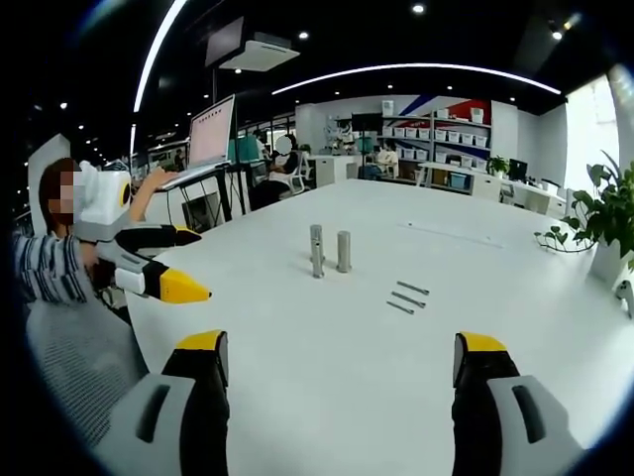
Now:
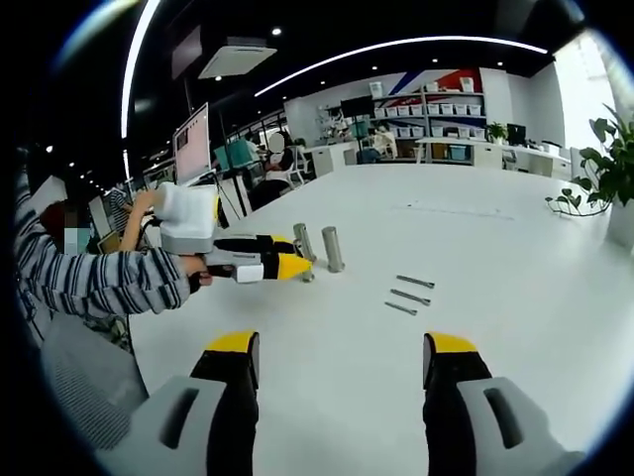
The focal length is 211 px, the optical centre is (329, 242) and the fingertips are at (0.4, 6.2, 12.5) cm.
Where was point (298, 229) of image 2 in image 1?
[315, 230]
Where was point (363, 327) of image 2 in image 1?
[367, 320]
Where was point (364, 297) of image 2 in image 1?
[367, 295]
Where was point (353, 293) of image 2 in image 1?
[359, 291]
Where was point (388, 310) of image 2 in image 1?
[388, 308]
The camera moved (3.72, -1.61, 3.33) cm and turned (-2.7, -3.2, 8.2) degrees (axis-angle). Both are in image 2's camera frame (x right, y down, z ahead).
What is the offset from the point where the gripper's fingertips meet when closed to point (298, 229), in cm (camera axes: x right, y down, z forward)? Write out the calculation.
Same point in image 1: (315, 230)
Lens distortion: small
With the camera's turn undone = (315, 230) rotated by (2.7, 3.2, -8.2) degrees = (324, 221)
Parallax in x = 324 - 298 = 26 px
Pixels from centre = 324 - 329 = -5 px
Depth = (focal length · move right - pixels from centre · move ahead) / parallax = (211 · 3.72 - (-5) · 3.33) / 26 = (784.92 - (-16.65)) / 26 = 801.57 / 26 = 30.8 cm
Right of the camera = (x - centre x) · depth / focal length = (298 - 329) · 30.8 / 211 = -4.5 cm
Down from the camera = (y - centre y) · depth / focal length = (229 - 242) · 30.8 / 211 = -1.9 cm
From the fingertips = (right, down, depth) - fingertips = (-4.5, -1.9, 30.8) - (0.4, 6.2, 12.5) = (-4.9, -8.1, 18.3) cm
Between the fingers? no
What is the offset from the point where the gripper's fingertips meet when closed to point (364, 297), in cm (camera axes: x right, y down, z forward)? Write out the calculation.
Same point in image 1: (367, 295)
Lens distortion: too large to triangulate
Estimated depth ≈ 24.9 cm
Right of the camera ≈ 4.3 cm
Down from the camera ≈ 6.6 cm
From the fingertips = (right, down, depth) - fingertips = (4.3, 6.6, 24.9) - (0.4, 6.2, 12.5) = (3.9, 0.4, 12.4) cm
Between the fingers? no
